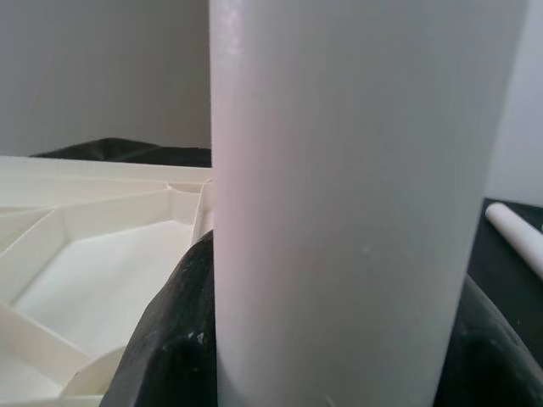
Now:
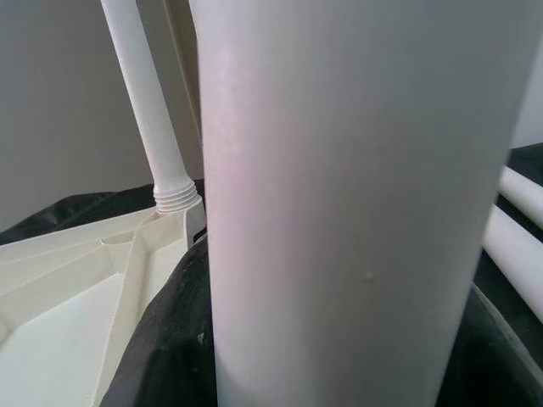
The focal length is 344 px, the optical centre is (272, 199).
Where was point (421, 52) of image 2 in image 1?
out of view
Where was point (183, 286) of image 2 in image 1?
on the gripper
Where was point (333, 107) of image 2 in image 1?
out of view
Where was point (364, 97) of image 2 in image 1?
out of view
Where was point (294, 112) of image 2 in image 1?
out of view
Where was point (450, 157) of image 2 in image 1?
out of view
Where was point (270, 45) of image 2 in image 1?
out of view
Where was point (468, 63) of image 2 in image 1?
out of view
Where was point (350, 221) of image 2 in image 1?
out of view
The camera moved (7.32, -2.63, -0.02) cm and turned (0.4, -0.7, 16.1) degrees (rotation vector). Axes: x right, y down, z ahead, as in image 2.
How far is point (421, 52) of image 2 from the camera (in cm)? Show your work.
Same point in image 1: out of view, so can't triangulate
Depth by eye ≈ 4.4 cm
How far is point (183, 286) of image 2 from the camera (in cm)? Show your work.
Same point in image 1: it moves with the camera, so can't triangulate
Depth by eye ≈ 6.6 cm
